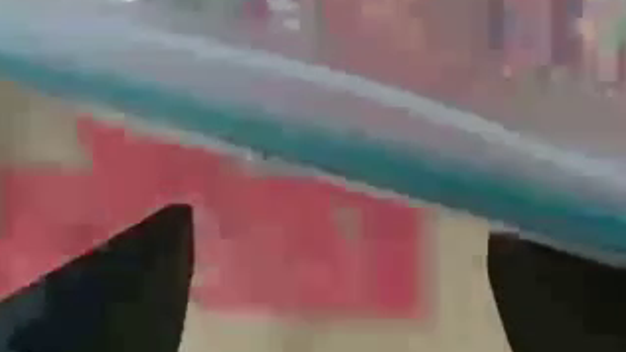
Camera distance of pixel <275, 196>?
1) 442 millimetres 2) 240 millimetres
2
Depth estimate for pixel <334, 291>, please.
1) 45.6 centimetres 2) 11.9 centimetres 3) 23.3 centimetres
3
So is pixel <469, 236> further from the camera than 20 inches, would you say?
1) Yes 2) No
2
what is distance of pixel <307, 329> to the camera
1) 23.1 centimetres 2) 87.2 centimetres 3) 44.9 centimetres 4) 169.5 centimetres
1
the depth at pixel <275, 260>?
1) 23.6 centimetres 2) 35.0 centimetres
1
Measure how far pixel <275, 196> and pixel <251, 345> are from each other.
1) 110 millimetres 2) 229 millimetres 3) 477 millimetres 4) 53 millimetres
4
